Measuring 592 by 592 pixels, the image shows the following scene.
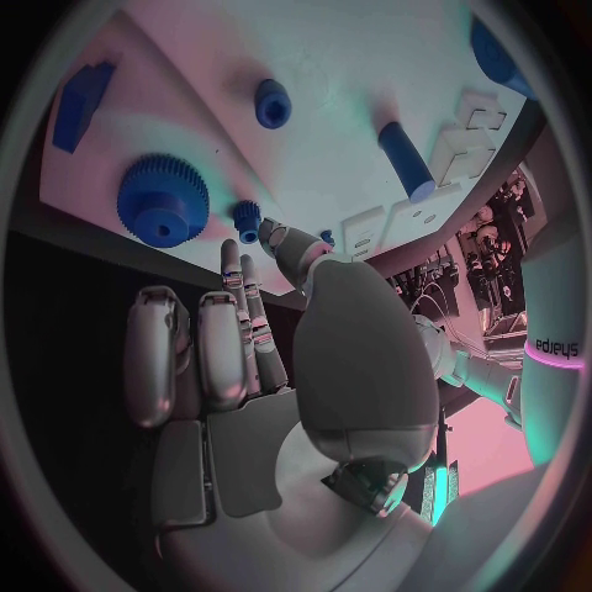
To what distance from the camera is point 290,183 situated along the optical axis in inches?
4.28

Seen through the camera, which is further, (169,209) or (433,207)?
(433,207)

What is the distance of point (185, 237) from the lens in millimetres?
97

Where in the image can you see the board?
(345, 88)

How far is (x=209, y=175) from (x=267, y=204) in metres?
0.05

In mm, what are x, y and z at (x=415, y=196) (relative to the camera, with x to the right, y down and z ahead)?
(69, -44, 71)

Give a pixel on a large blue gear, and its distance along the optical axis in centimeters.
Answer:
[164, 196], 7.3 centimeters

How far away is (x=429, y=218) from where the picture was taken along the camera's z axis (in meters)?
0.20

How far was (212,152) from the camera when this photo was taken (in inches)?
3.04

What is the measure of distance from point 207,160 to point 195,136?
0.053 ft

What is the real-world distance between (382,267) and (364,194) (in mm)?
337

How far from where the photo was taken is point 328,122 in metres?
0.07

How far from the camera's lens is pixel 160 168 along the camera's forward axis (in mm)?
63

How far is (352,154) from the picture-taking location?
0.10m

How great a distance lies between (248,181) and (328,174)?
2.29 inches

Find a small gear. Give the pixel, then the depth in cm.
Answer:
(249, 218), 11.8 cm

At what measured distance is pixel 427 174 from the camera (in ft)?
0.20

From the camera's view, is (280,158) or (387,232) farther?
(387,232)

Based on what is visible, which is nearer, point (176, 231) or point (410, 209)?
point (176, 231)

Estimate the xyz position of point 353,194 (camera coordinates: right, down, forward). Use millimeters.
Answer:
(57, -74, 137)
